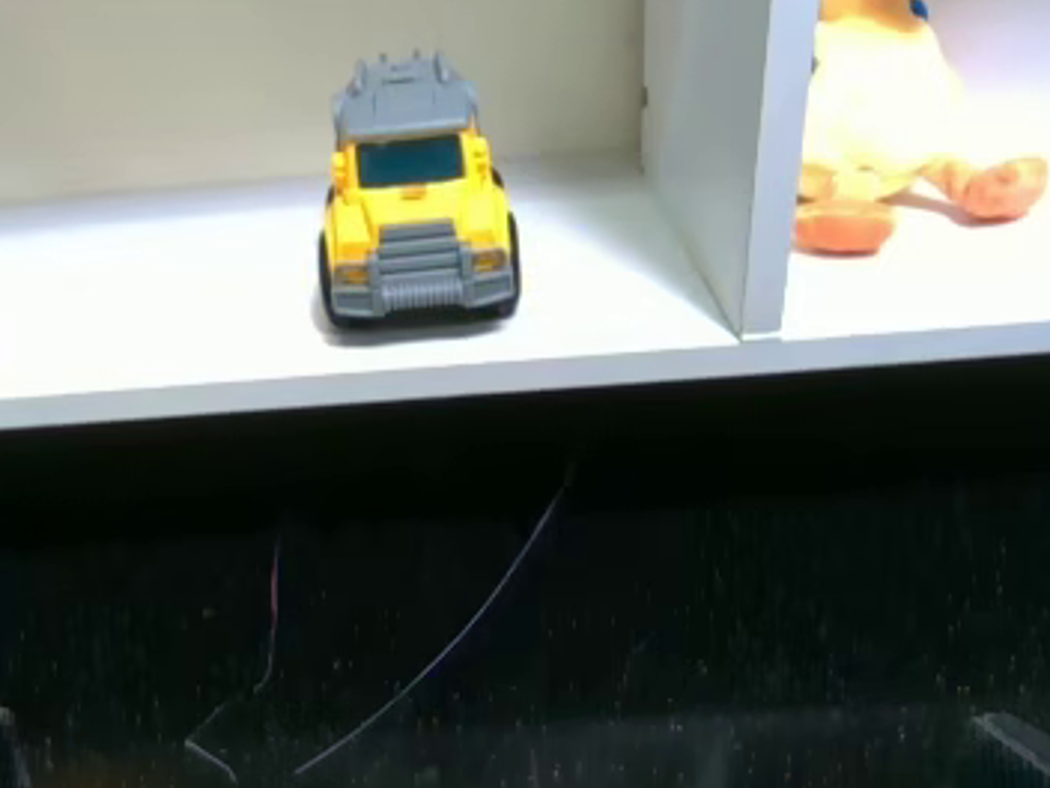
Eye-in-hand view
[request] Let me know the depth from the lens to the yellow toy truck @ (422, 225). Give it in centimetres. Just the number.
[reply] 26.6
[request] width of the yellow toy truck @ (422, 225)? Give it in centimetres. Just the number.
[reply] 5.0
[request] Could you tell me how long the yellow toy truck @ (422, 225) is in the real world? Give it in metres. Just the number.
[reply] 0.073
